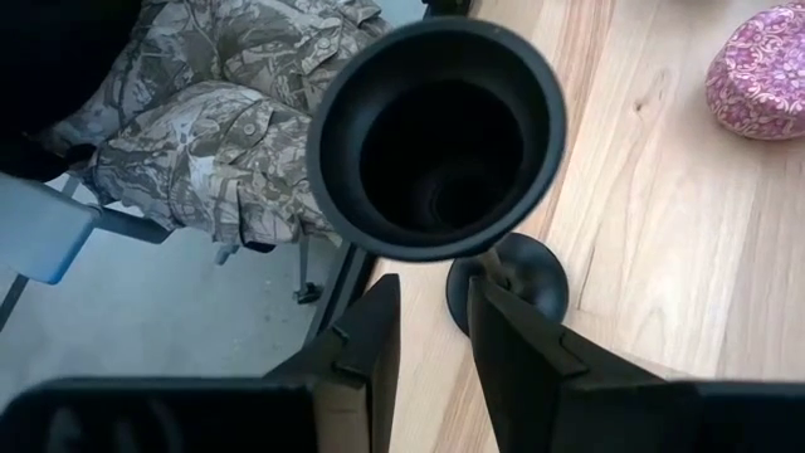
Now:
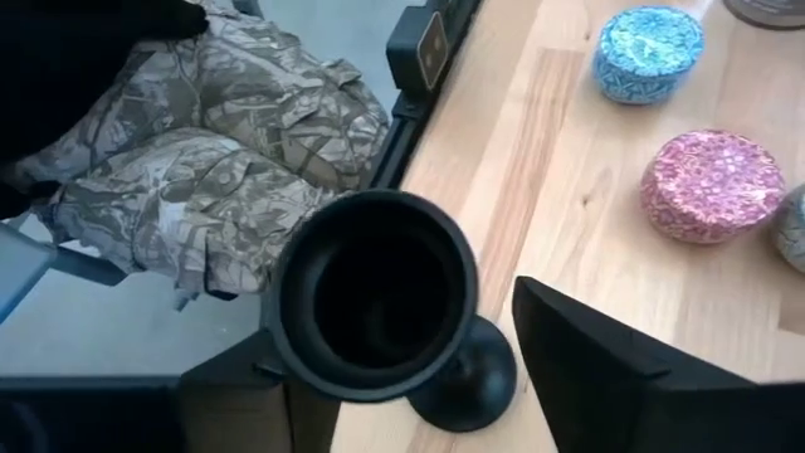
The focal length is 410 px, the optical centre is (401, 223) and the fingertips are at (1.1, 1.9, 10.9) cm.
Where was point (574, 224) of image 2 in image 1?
[627, 132]
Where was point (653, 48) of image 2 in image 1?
out of view
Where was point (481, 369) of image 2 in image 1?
[531, 288]
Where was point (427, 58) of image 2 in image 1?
out of view
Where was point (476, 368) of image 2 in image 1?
[526, 287]
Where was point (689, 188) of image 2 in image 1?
[769, 73]
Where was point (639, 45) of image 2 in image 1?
out of view
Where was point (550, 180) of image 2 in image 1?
[598, 85]
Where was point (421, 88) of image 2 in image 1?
[450, 2]
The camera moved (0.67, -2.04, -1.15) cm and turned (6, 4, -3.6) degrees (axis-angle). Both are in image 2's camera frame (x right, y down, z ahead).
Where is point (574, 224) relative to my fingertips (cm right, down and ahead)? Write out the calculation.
In image 1: (627, 132)
Lens distortion: small
Corrected for the turn = (627, 132) rotated by (-6, -4, 3.6) degrees = (592, 191)
Shift in y = 191 - 224 = -33 px
Pixels from centre = 191 - 223 = -32 px
Depth = (focal length * move down - pixels from centre * move ahead) / shift = (410 * (-2.04) - (-32) * (-1.15)) / (-33) = (-836.4 - 36.8) / (-33) = -873.2 / (-33) = 26.5 cm
Right of the camera = (x - centre x) * depth / focal length = (574 - 401) * 26.5 / 410 = 11.2 cm
Down from the camera = (y - centre y) * depth / focal length = (224 - 223) * 26.5 / 410 = 0.1 cm
From the fingertips = (right, down, depth) - fingertips = (11.2, 0.1, 26.5) - (1.1, 1.9, 10.9) = (10.1, -1.8, 15.6) cm
Would the fingertips close on that exact spot? no
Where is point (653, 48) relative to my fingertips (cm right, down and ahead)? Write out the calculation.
In image 1: out of view, so can't triangulate
Depth ≈ 26.2 cm
Right of the camera ≈ 16.4 cm
Down from the camera ≈ -11.4 cm
From the fingertips = (right, down, depth) - fingertips = (16.4, -11.4, 26.2) - (1.1, 1.9, 10.9) = (15.3, -13.3, 15.3) cm
Would the fingertips close on that exact spot? no
